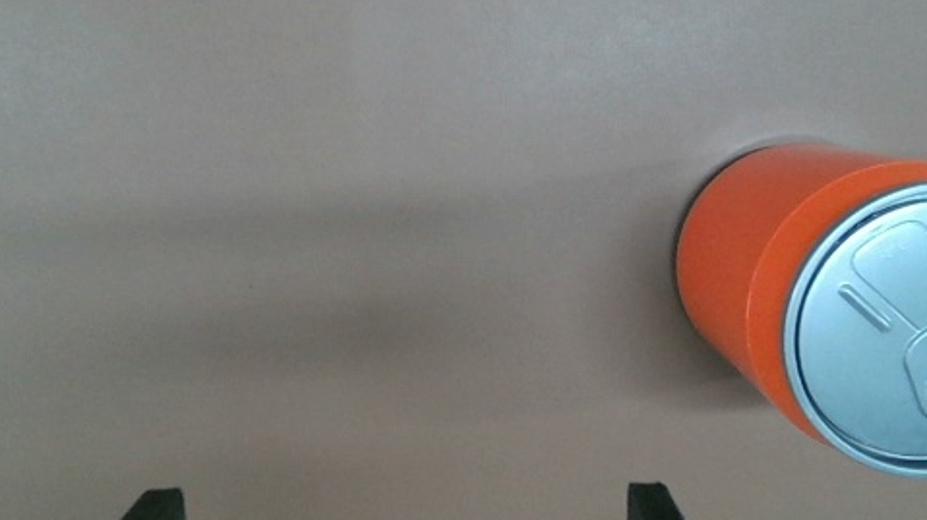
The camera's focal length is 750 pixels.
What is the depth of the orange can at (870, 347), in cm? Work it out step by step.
Physical size ≈ 17.0 cm
Edge pixels: (854, 456), (900, 158)
Size in pixels = √((900 − 854)² + (456 − 158)²) = 302 px
Distance from the camera = focal length × physical size / size in pixels = 750 × 17.0 / 302 = 42.2 cm
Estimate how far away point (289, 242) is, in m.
0.619
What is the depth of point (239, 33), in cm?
59.1
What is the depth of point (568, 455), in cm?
63.9
